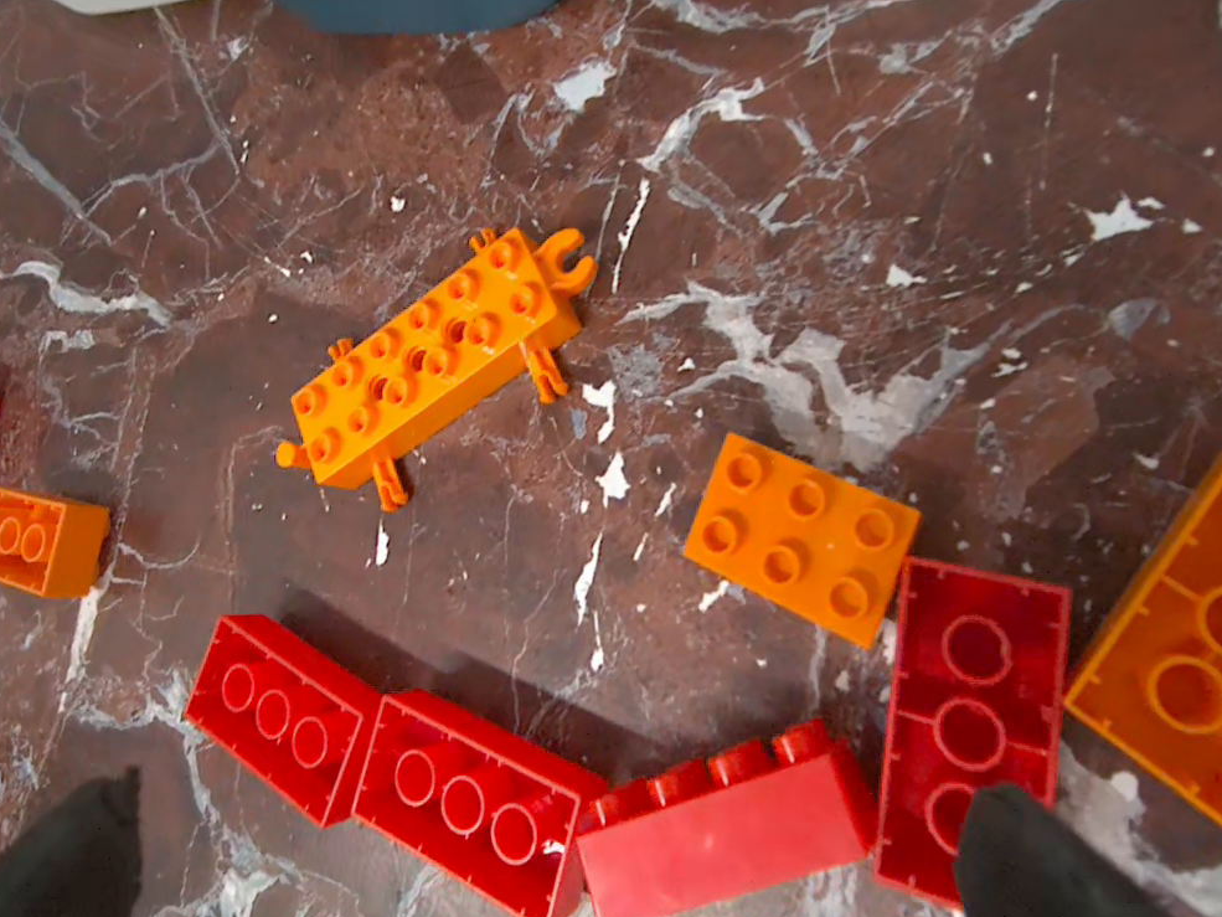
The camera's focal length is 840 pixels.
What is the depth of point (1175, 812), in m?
0.18
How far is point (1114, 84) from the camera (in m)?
0.21
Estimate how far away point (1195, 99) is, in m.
0.20
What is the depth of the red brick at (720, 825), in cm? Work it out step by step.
Physical size ≈ 6.6 cm
Edge pixels: (584, 865), (865, 783)
Apparent size = √((865 − 584)² + (865 − 783)²) = 293 px
Depth = focal length × physical size ÷ apparent size = 840 × 6.6 ÷ 293 = 18.9 cm
